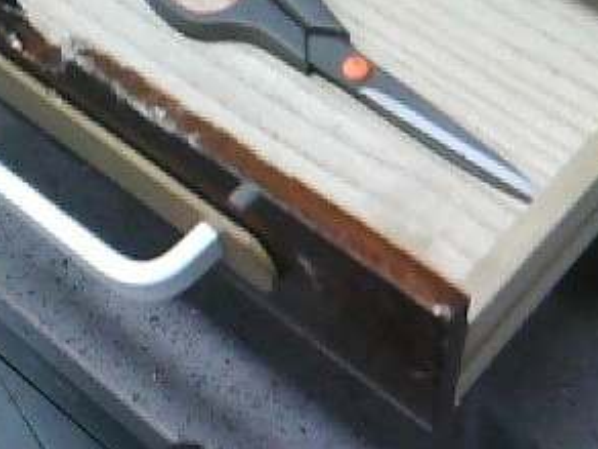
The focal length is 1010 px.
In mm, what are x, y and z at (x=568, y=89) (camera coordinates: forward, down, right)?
(357, -48, 96)

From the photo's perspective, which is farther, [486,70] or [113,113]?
[486,70]

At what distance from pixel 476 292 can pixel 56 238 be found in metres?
0.124

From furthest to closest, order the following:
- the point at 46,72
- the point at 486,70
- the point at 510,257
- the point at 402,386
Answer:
1. the point at 486,70
2. the point at 46,72
3. the point at 402,386
4. the point at 510,257

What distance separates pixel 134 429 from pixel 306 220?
23.2cm

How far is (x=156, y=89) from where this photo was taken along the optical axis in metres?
0.275

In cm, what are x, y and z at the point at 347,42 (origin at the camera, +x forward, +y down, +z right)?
(36.8, -6.7, 1.8)

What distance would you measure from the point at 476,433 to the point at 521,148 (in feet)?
0.807

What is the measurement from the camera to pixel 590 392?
1.380 ft

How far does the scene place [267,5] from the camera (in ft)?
1.220

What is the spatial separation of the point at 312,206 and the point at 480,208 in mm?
99

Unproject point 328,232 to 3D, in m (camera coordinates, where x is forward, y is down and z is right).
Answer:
(0.247, 0.002, 0.007)

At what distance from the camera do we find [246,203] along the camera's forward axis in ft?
0.889

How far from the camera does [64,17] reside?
15.15 inches

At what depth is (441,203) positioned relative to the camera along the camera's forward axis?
335mm

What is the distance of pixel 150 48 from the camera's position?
0.375 m

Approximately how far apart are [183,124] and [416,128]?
0.340 ft

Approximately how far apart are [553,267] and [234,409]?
0.172 m

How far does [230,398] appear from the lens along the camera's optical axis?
0.425 meters

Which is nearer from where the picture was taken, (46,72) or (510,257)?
(510,257)

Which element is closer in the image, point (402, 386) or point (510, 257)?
point (510, 257)

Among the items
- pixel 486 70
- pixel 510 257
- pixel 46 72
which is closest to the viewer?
pixel 510 257

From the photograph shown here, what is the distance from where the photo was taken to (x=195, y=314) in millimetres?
449
